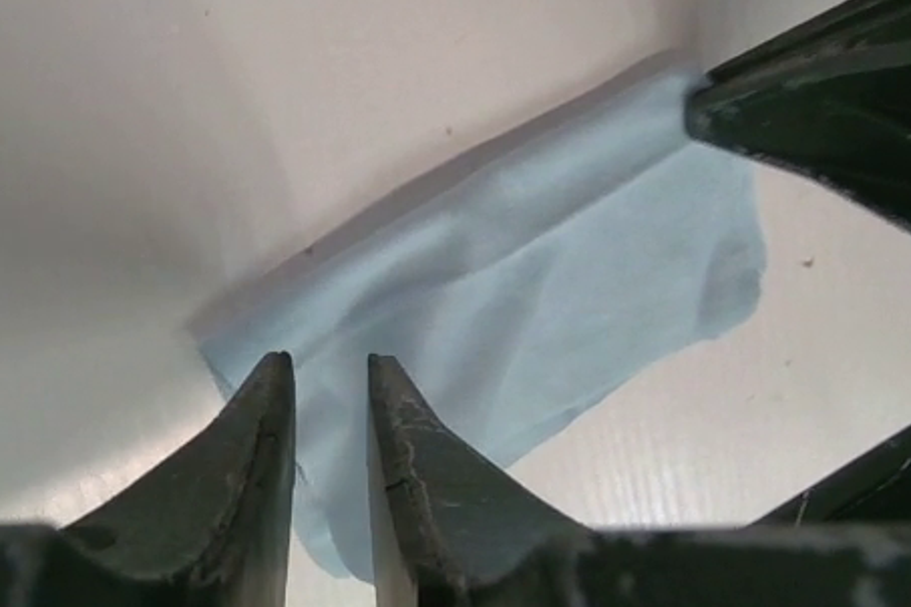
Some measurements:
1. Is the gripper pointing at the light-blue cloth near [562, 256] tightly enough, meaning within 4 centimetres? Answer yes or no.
No.
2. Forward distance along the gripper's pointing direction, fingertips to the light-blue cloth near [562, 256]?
4.3 centimetres.
